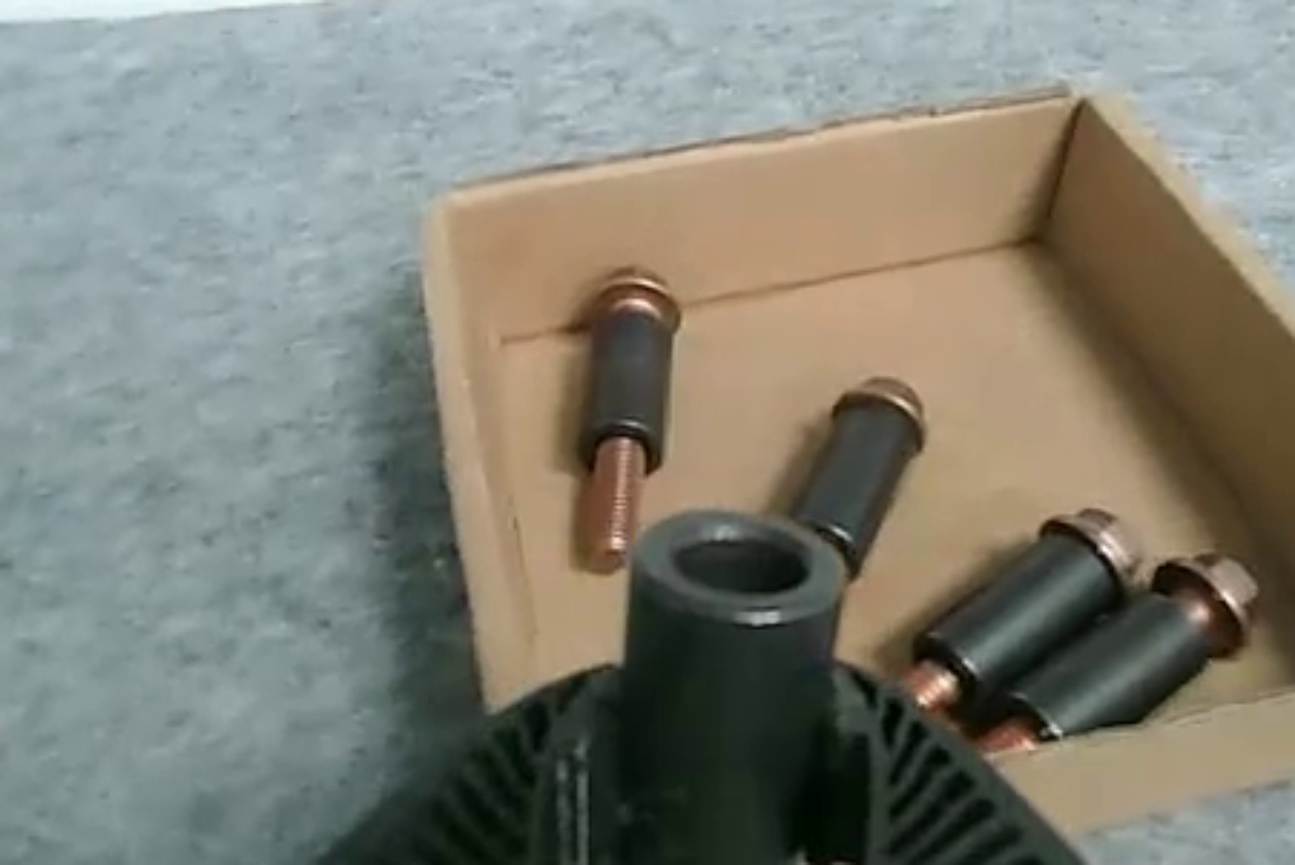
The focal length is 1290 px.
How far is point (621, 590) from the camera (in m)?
0.242
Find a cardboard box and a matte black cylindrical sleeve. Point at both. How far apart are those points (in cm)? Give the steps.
Cardboard box: at (1012, 257), depth ~ 31.3 cm
Matte black cylindrical sleeve: at (725, 780), depth ~ 11.2 cm
Offset in the image plane ~ 9.7 cm
Depth offset = 31.3 - 11.2 = 20.1 cm
Total distance = sqrt(offset in the image plane**2 + depth offset**2) = sqrt(9.7**2 + 20.1**2) = 22.3 cm
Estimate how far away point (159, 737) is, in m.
0.223
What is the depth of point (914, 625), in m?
0.236
